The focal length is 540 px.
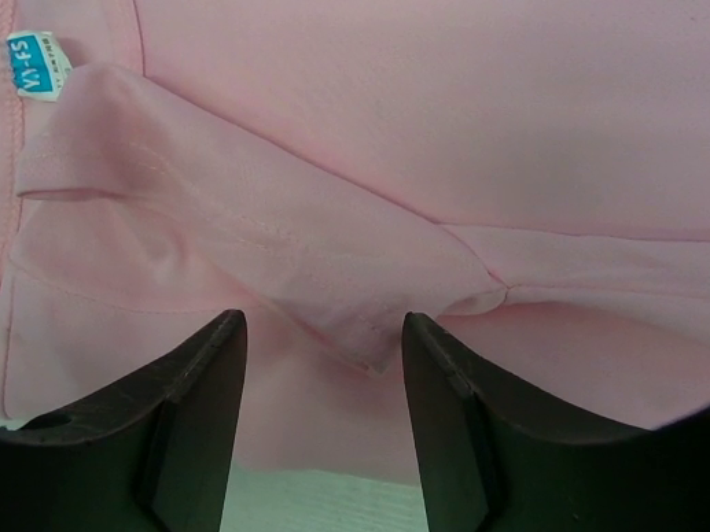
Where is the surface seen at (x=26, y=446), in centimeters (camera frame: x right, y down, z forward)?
(-2.8, 1.5, 4.4)

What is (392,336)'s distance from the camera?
17.6 centimetres

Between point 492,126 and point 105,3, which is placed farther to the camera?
point 105,3

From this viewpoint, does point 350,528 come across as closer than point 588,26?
No

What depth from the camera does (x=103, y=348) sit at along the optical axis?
0.190 m

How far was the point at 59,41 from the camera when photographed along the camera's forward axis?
19.1cm

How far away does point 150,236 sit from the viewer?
19.3 centimetres

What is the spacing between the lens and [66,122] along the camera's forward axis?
0.523 feet

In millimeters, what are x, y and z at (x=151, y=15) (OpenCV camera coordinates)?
(-71, -87, 181)

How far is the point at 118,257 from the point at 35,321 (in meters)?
0.039

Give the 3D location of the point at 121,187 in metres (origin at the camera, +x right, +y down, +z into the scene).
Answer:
(-0.079, -0.027, 0.177)

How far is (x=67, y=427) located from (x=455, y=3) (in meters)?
0.150

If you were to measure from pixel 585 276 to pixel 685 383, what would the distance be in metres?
0.044

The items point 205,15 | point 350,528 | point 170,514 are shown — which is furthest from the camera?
point 350,528

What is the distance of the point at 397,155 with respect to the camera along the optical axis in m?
0.171

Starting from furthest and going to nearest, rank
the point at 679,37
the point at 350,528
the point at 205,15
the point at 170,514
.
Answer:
the point at 350,528, the point at 205,15, the point at 679,37, the point at 170,514

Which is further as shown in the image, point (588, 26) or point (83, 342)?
point (83, 342)

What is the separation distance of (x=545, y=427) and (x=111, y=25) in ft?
0.628

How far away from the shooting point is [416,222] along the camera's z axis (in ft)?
0.553

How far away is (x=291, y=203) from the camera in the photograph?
0.170 metres

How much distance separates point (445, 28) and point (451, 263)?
0.233 feet

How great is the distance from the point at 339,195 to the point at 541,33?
7.5cm

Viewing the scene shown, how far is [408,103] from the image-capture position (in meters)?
0.167
